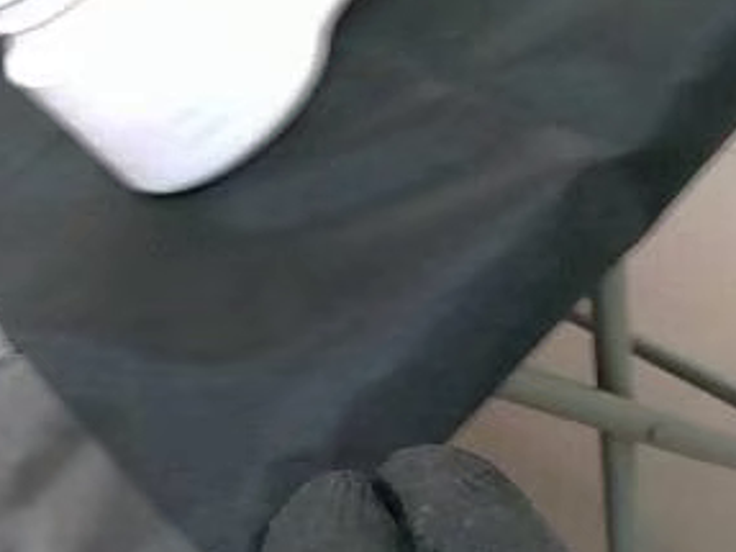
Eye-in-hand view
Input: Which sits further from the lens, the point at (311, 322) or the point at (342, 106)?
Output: The point at (342, 106)
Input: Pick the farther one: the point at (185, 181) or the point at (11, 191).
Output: The point at (11, 191)
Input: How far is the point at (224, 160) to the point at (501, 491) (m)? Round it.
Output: 0.15 metres
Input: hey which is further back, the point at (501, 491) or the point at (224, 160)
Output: The point at (224, 160)
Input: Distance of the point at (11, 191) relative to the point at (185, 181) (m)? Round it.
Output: 0.07 metres
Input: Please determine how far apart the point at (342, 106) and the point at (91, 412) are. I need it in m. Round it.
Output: 0.08 metres
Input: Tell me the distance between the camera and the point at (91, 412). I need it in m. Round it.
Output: 0.20 metres
